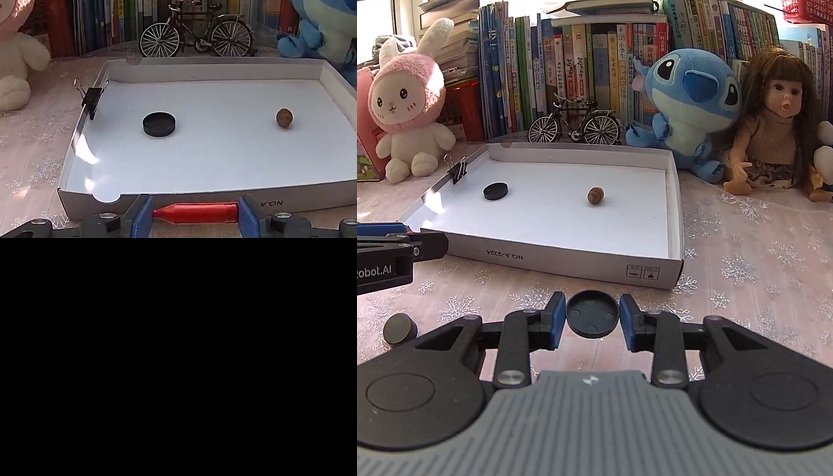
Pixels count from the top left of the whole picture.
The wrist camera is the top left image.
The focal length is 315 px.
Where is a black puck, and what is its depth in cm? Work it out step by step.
Pixel: (160, 125)
Endpoints: (142, 124), (175, 124)
Span in the image = 175 - 142 = 33 px
Real span ≈ 3.3 cm
Distance = focal length * real span / span in the image = 315 * 3.3 / 33 = 31.5 cm
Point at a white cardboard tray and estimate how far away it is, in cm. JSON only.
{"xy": [326, 197], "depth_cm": 23.3}
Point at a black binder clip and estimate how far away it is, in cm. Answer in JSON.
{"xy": [92, 97], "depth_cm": 31.0}
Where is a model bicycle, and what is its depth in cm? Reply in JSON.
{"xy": [195, 35], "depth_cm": 48.0}
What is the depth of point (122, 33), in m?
0.48
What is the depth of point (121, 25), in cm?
47.6
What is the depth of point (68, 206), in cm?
21.5
